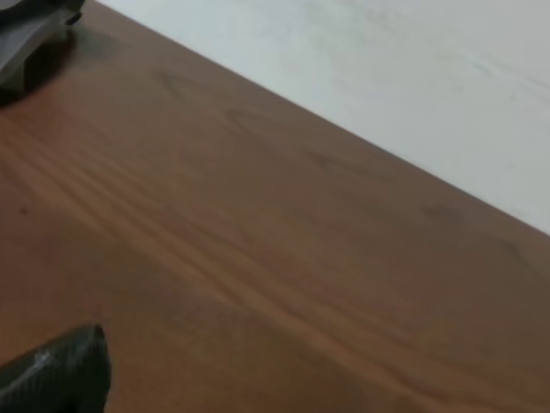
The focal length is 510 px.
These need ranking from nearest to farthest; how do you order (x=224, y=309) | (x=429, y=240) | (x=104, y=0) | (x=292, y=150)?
(x=224, y=309) < (x=429, y=240) < (x=292, y=150) < (x=104, y=0)

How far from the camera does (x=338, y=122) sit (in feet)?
2.087

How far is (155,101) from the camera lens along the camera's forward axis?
0.538m

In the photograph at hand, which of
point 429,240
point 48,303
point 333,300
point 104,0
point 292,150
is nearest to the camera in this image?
point 48,303

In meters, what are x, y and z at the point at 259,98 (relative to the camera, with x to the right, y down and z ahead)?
(-0.017, -0.131, 0.625)

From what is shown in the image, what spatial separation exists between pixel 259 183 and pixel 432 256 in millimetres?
174

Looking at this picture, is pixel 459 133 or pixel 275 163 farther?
pixel 459 133

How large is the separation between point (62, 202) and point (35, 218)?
0.023 metres

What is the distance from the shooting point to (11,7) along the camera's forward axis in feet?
1.476

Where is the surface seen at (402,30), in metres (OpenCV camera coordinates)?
(0.145, -0.200, 0.558)

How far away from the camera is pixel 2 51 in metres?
0.444

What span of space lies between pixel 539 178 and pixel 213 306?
1.377 ft

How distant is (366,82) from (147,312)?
1.295 ft

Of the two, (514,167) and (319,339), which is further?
(514,167)

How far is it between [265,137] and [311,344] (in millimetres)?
269

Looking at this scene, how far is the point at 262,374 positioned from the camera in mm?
308

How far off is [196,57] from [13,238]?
39.2 cm

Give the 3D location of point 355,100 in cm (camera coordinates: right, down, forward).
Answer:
(9.9, -13.0, 61.5)

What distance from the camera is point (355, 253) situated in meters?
0.432

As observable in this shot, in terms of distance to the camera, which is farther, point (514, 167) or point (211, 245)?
point (514, 167)

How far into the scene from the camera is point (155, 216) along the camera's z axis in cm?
39.5

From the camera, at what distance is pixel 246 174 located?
48.0cm

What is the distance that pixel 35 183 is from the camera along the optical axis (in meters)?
0.385
